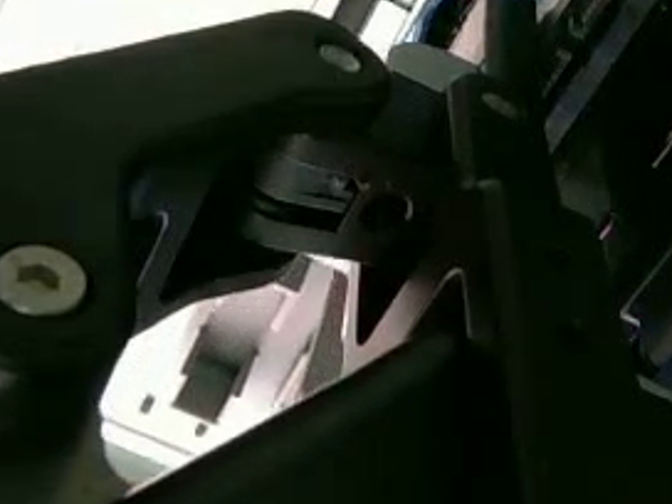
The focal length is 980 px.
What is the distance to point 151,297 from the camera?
9.8 cm

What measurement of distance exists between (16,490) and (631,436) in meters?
0.044

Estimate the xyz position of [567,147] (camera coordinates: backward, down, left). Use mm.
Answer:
(-133, -15, -32)

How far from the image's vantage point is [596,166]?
13.4 centimetres

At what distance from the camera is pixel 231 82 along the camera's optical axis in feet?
0.328

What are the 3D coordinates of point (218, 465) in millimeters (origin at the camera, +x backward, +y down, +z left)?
(-71, 14, 8)

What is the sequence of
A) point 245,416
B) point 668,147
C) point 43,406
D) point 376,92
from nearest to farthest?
point 43,406 → point 376,92 → point 668,147 → point 245,416

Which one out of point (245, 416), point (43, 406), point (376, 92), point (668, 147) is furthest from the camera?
point (245, 416)

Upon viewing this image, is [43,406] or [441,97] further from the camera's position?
[441,97]

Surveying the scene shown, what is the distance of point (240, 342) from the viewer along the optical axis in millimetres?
637

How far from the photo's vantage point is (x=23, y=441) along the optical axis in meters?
0.074

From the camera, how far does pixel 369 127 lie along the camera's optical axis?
0.110 metres

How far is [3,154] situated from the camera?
8.3 centimetres

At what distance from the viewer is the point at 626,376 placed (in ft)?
0.263

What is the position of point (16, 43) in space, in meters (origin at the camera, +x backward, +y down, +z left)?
(-0.544, -0.112, 0.167)

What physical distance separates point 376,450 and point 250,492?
11 mm

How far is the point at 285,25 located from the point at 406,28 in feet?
0.698

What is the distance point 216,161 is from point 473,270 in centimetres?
2.7

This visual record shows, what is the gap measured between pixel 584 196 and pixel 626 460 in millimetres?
68

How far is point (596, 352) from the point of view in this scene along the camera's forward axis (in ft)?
0.267

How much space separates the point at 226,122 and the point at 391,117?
24mm

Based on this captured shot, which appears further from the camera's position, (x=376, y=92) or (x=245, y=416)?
(x=245, y=416)
